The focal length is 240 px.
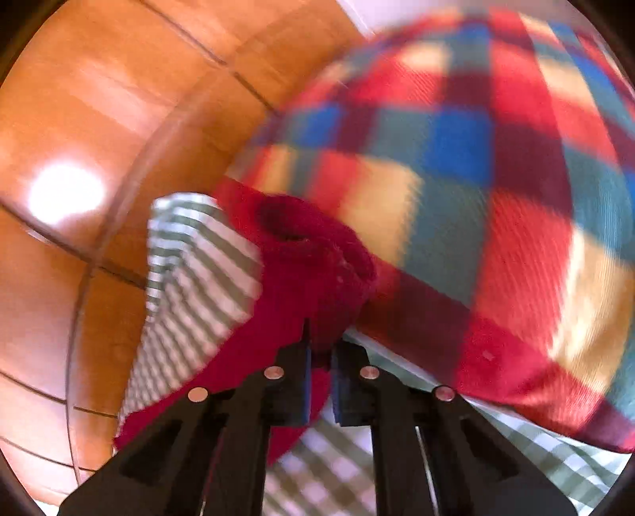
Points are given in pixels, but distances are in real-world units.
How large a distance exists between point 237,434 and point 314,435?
11.3 cm

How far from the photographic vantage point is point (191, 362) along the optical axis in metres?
0.238

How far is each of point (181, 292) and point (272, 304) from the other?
18.9 centimetres

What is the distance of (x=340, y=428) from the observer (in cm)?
12.8

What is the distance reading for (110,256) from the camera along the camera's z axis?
0.301 m

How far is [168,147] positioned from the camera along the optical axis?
1.059 ft

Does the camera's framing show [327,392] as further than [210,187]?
No

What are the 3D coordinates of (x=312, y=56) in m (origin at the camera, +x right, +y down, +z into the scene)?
(-0.013, -0.451, 0.380)

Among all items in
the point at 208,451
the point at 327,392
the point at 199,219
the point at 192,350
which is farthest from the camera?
the point at 199,219

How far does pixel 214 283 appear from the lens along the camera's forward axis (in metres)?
0.260

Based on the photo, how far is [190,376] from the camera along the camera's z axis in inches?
8.90

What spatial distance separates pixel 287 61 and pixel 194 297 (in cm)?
46.6

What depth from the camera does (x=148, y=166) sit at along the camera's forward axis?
0.320 m

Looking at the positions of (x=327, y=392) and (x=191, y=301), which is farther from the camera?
(x=191, y=301)

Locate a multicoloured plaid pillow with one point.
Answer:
(476, 178)

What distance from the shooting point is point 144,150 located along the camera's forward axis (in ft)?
1.015

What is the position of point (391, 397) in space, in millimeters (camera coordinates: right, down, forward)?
(22, 39, 63)

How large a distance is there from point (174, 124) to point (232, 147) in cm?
12.1
